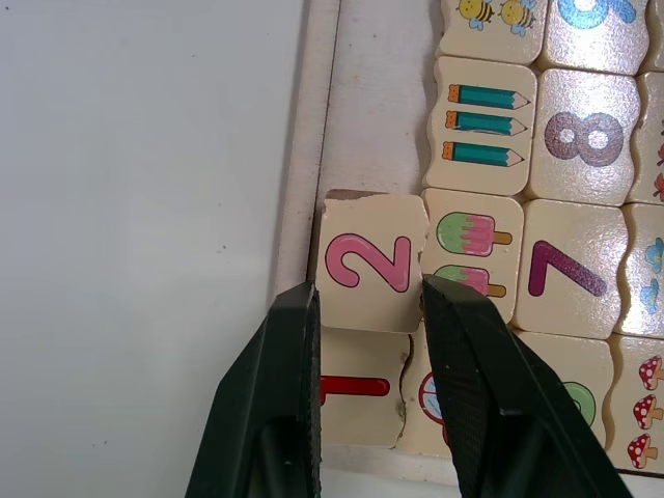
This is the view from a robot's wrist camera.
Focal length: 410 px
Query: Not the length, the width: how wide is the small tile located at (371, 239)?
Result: About 24 mm
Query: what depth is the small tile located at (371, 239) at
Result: About 98 mm
